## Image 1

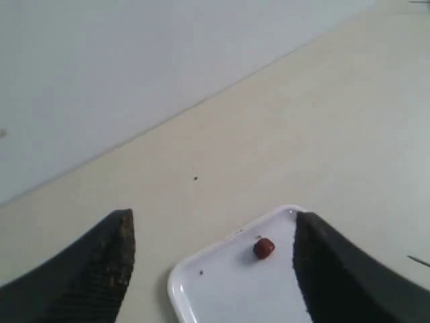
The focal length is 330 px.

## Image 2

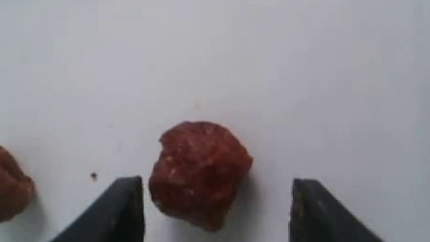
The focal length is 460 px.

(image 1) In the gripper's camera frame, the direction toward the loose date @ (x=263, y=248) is down.
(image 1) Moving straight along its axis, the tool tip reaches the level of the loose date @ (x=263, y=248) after 21 centimeters.
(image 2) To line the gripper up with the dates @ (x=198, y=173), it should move 1 centimeter left and 1 centimeter up.
